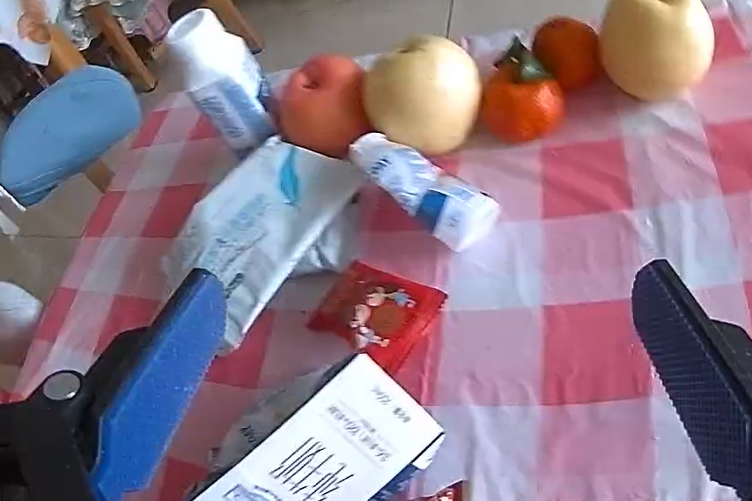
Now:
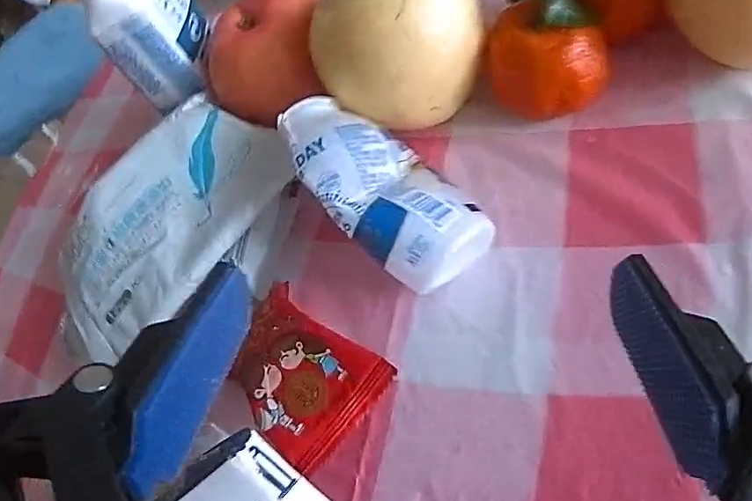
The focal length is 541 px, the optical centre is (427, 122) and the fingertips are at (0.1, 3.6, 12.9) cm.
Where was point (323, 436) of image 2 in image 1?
[401, 346]
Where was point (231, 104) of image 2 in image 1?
[303, 142]
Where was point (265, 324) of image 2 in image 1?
[353, 281]
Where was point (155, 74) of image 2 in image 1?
[237, 122]
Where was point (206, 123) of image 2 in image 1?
[288, 155]
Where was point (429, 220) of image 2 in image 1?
[461, 200]
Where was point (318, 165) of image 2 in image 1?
[387, 172]
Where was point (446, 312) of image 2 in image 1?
[470, 264]
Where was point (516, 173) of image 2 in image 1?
[506, 177]
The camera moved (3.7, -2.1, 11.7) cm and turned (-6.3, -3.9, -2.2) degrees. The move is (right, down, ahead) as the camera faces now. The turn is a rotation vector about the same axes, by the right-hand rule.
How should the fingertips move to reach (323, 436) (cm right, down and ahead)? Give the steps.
Same point in image 1: (401, 346)
Lens distortion: too large to triangulate
Estimated depth: about 16.1 cm
Right of the camera: about -3.6 cm
Down from the camera: about 10.8 cm
From the fingertips = (right, down, depth) - fingertips = (-3.6, 10.8, 16.1) - (0.1, 3.6, 12.9) = (-3.7, 7.2, 3.2) cm
Between the fingers? no
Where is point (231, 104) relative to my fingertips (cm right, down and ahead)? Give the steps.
Same point in image 1: (303, 142)
Lens distortion: small
With the camera's turn undone = (303, 142) rotated by (6.3, 3.9, 2.2) degrees = (341, 79)
Shift in x = 341 - 231 = 110 px
Pixels from centre = 341 - 427 = -86 px
Depth = (focal length * move right - pixels from centre * move ahead) / shift = (541 * 3.7 - (-86) * 11.7) / 110 = (2001.7 - (-1006.2)) / 110 = 3007.9 / 110 = 27.3 cm
Right of the camera: about -10.4 cm
Down from the camera: about -1.0 cm
From the fingertips = (right, down, depth) - fingertips = (-10.4, -1.0, 27.3) - (0.1, 3.6, 12.9) = (-10.5, -4.6, 14.4) cm
Between the fingers? no
